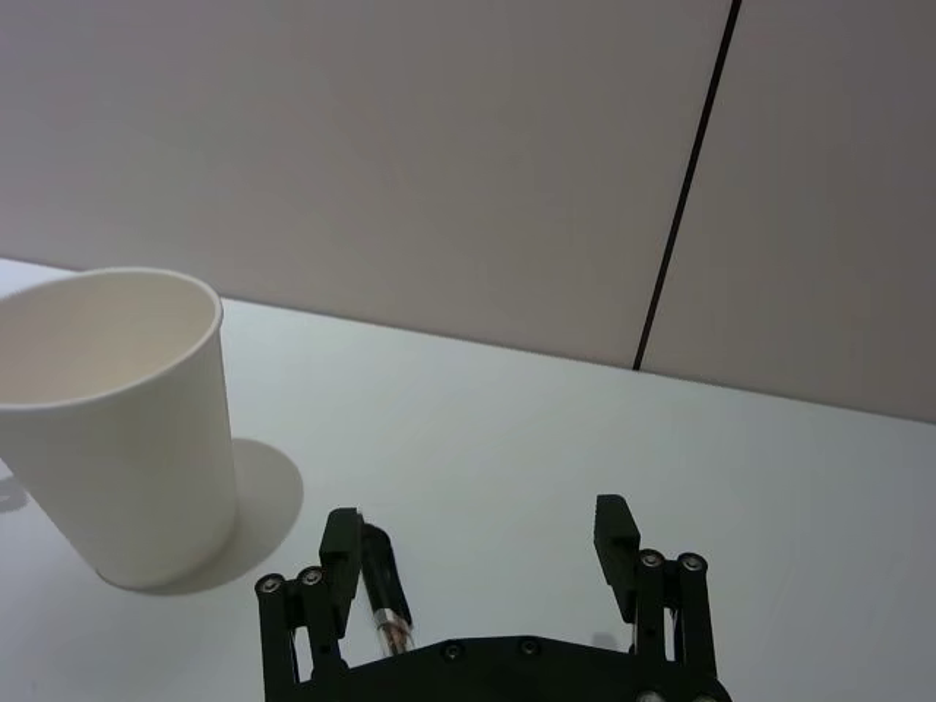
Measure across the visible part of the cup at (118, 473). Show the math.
True size: about 13.6 cm
Edges: (103, 269), (127, 587)
Size in the image = sqrt((127 - 103)^2 + (587 - 269)^2) = 319 px
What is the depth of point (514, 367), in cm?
38.5
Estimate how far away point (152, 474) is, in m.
0.209
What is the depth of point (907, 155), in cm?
28.1
